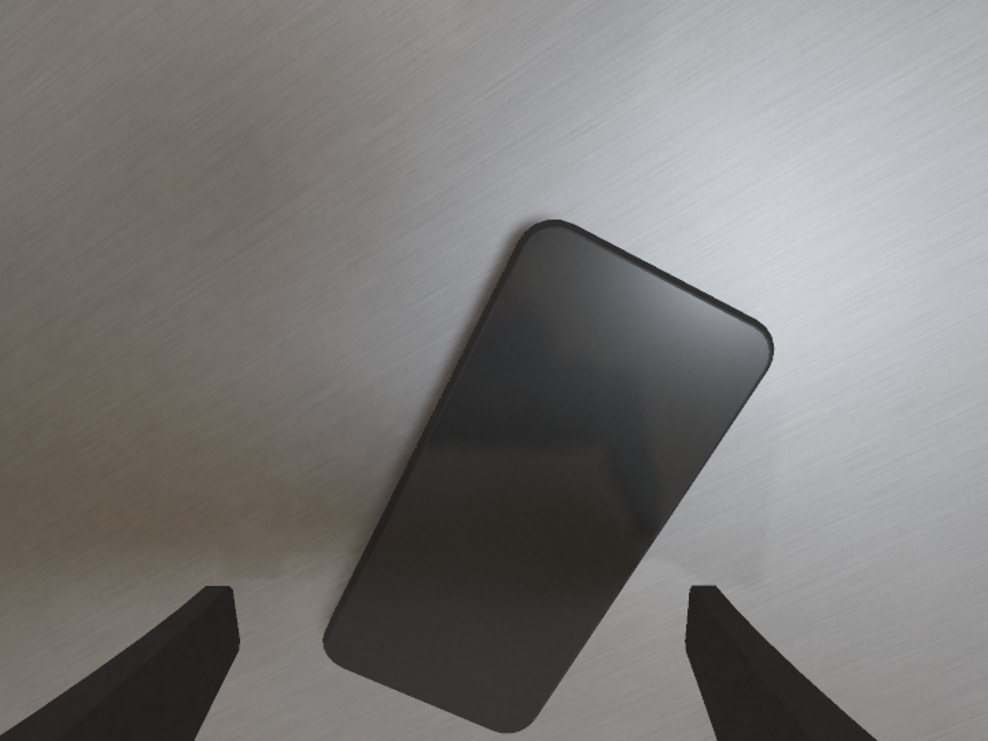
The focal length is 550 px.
jaw tip to the phone distance: 39 millimeters
point (802, 487) L/R of the gripper: Right
finger-to-point (534, 459) gap: 41 millimeters
point (362, 520) left/right of gripper: Left
TCP to point (362, 520) along tool axis: 31 millimeters
point (802, 487) approach depth from the fingertips: 29 millimeters
